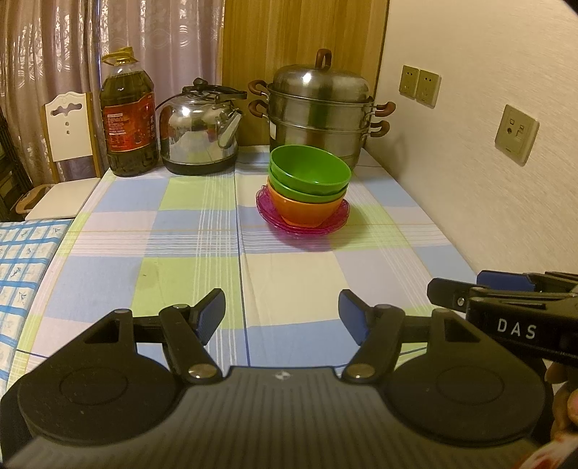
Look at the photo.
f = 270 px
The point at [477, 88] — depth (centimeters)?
40.2
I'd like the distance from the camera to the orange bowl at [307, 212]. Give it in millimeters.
468
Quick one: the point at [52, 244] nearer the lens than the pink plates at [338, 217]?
no
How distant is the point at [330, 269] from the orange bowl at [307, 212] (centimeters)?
10.7
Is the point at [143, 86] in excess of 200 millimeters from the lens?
yes
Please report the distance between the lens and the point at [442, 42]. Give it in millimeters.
459
